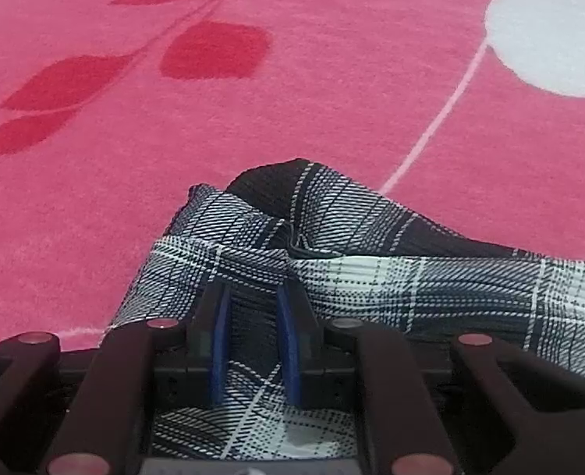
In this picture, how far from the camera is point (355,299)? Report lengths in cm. Its depth is about 12.7 cm.
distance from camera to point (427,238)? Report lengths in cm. Looks like 13.6 cm.
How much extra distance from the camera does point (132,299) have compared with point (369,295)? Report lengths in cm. Roughly 2.4 cm farther from the camera.
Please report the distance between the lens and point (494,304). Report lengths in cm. That's 12.9 cm.
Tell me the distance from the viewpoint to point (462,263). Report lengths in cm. Somewhere near 13.0 cm.
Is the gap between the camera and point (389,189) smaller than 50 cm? yep
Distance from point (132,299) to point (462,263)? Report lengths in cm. Close to 8.4 cm.
